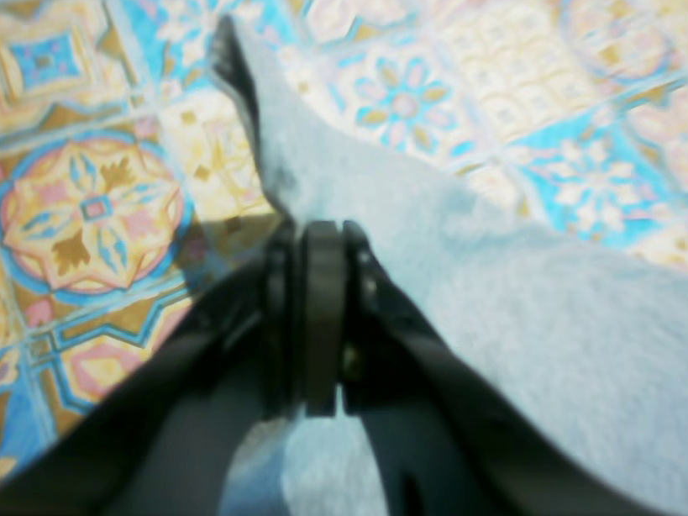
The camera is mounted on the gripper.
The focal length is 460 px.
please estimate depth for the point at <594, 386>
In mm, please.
225 mm.
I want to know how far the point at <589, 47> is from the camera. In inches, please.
The depth is 13.0 in.
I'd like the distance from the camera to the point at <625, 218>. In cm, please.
Somewhere near 28.3 cm.
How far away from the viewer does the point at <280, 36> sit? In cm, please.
27.2 cm, roughly.
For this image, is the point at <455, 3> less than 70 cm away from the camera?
yep
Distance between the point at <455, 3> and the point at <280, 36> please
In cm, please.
12.7 cm or so.
